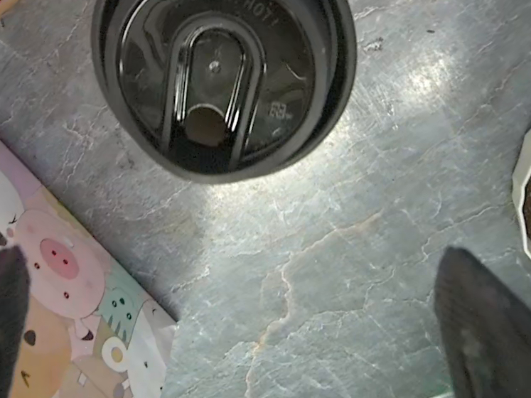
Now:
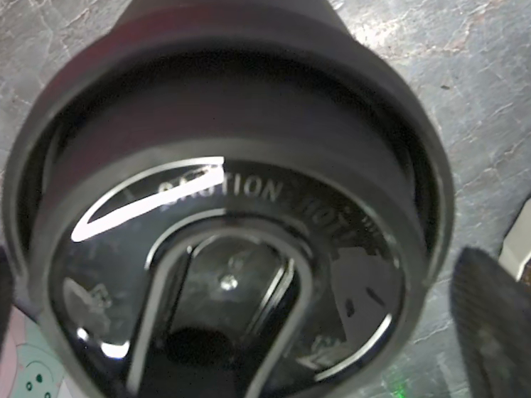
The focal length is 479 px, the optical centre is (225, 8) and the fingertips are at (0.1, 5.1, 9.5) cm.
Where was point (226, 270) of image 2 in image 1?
[213, 58]
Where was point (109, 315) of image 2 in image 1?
[147, 86]
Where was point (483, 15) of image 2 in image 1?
out of view
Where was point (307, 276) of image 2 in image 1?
[256, 53]
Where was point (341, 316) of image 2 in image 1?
[284, 90]
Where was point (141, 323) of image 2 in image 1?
[166, 94]
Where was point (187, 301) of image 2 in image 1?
[194, 85]
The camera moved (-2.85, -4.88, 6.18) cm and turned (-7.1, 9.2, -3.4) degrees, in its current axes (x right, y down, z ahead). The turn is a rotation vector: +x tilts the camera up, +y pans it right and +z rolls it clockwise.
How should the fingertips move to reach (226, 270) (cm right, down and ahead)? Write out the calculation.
Same point in image 1: (213, 58)
Lens distortion: small
Corrected for the turn = (213, 58) rotated by (7.1, -9.2, 3.4) degrees = (134, -4)
Parallax in y = -4 - 270 = -274 px
Pixels from centre = -4 - 8 = -12 px
Depth = (focal length × move down - pixels from centre × move ahead) / parallax = (479 × (-4.88) - (-12) × 6.18) / (-274) = (-2337.52 - (-74.16)) / (-274) = -2263.36 / (-274) = 8.3 cm
Right of the camera ≈ 0.0 cm
Down from the camera ≈ 4.2 cm
From the fingertips = (right, down, depth) - fingertips = (0.0, 4.2, 8.3) - (0.1, 5.1, 9.5) = (-0.1, -0.9, -1.2) cm
Between the fingers? maybe
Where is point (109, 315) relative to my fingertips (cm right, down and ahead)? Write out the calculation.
Same point in image 1: (147, 86)
Lens distortion: small
Corrected for the turn = (147, 86) rotated by (7.1, -9.2, 3.4) degrees = (64, 21)
Parallax in y = 21 - 315 = -294 px
Pixels from centre = 21 - 8 = 13 px
Depth = (focal length × move down - pixels from centre × move ahead) / parallax = (479 × (-4.88) - 13 × 6.18) / (-294) = (-2337.52 - 80.34) / (-294) = -2417.86 / (-294) = 8.2 cm
Right of the camera ≈ -2.0 cm
Down from the camera ≈ 4.9 cm
From the fingertips = (right, down, depth) - fingertips = (-2.0, 4.9, 8.2) - (0.1, 5.1, 9.5) = (-2.1, -0.2, -1.3) cm
Between the fingers? maybe
